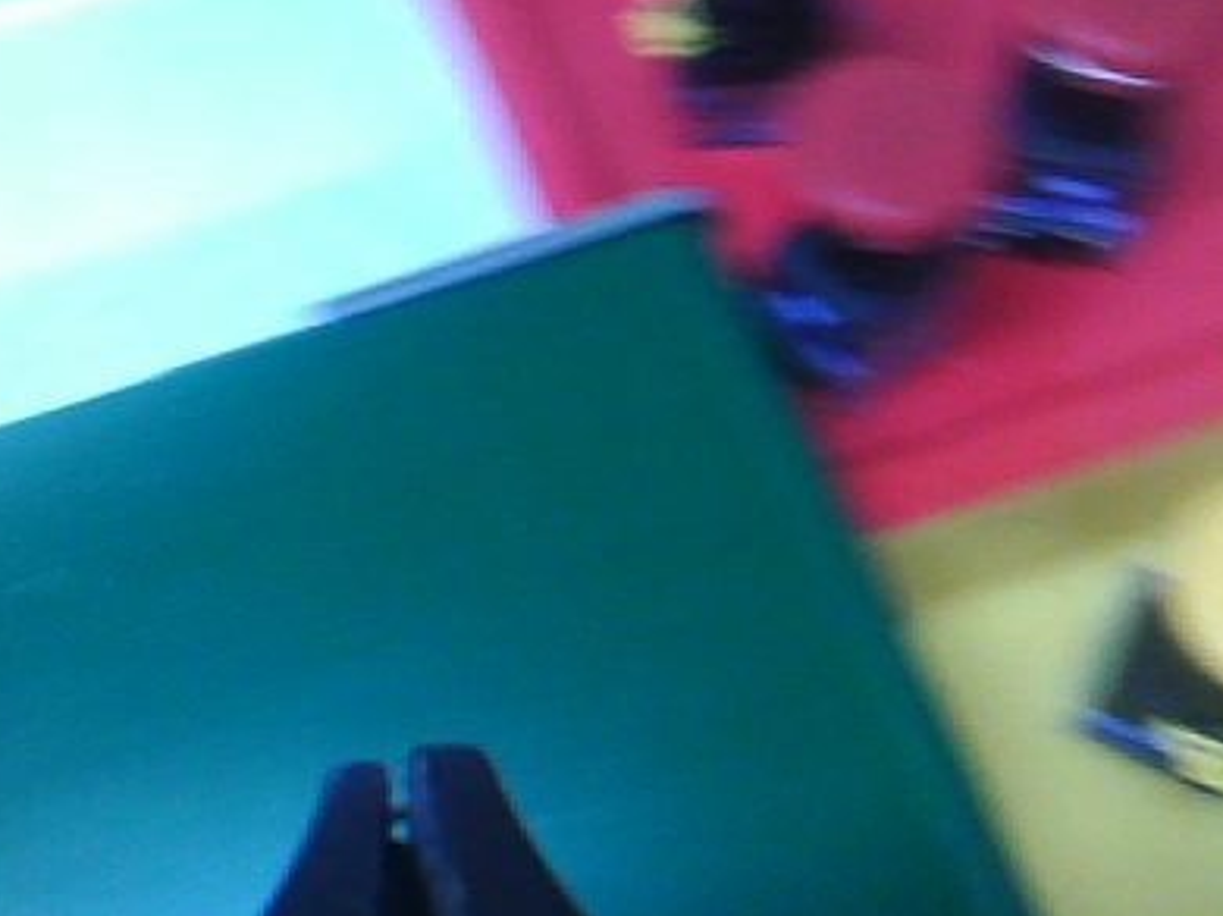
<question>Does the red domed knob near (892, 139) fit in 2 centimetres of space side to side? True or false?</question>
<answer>false</answer>
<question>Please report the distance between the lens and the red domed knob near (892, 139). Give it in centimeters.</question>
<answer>approx. 28 centimetres</answer>
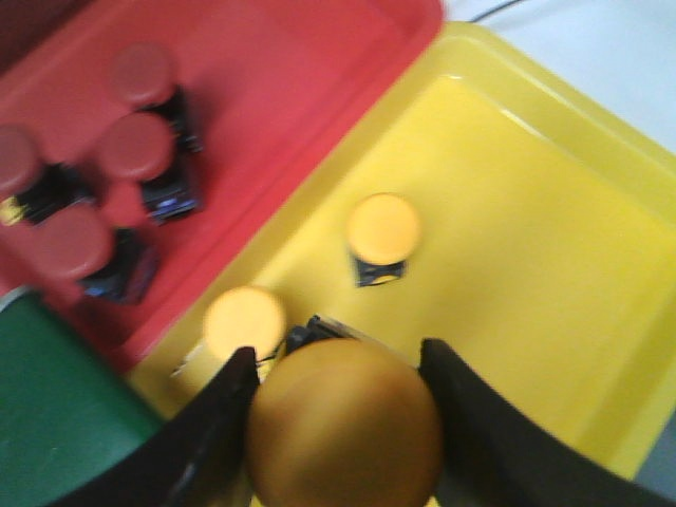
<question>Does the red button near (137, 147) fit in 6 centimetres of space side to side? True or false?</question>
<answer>true</answer>
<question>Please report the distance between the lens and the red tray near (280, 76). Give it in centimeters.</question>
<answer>approx. 38 centimetres</answer>
